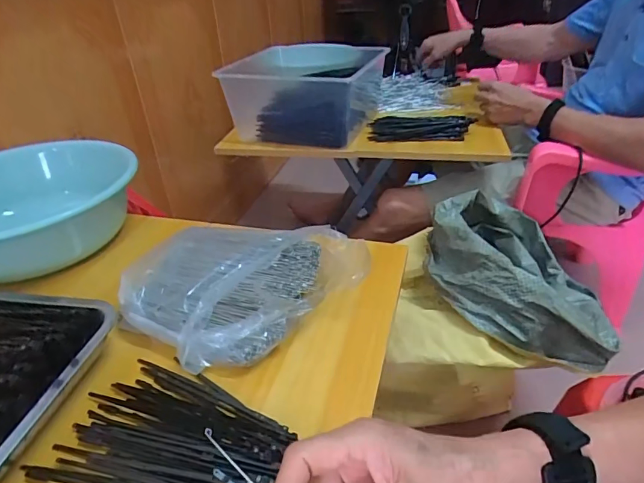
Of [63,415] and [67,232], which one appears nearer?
[63,415]

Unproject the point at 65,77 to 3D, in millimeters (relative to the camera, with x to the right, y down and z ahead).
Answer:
(-534, -342, 906)

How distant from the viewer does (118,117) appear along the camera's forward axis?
3.258ft

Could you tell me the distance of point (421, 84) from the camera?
105.7 centimetres

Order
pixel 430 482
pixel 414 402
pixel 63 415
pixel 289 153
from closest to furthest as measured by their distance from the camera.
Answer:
1. pixel 430 482
2. pixel 63 415
3. pixel 414 402
4. pixel 289 153

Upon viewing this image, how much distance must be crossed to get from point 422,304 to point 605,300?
0.60 meters

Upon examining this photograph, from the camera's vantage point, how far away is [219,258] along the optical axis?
0.51 m

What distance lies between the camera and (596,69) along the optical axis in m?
0.92

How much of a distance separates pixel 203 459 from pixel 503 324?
0.43 m

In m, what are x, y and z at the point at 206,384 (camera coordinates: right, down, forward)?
(-0.105, 0.130, 0.395)

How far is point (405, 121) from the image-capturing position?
0.89m

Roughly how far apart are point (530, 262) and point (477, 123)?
31.3 cm

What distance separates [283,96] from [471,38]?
2.219ft

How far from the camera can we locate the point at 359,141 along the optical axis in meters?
0.87

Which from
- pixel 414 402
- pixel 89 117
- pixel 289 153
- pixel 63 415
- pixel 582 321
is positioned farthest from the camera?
pixel 89 117

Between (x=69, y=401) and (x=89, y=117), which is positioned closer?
(x=69, y=401)

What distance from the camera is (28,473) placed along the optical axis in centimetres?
33.9

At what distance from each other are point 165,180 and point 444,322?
0.85 m

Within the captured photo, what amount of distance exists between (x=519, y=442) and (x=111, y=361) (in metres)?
0.37

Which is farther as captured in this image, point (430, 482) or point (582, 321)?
point (582, 321)

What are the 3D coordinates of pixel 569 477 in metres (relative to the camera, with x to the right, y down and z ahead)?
(0.142, 0.135, 0.249)

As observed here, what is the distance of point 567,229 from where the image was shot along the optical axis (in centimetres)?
92.0

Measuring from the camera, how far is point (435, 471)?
0.748 ft
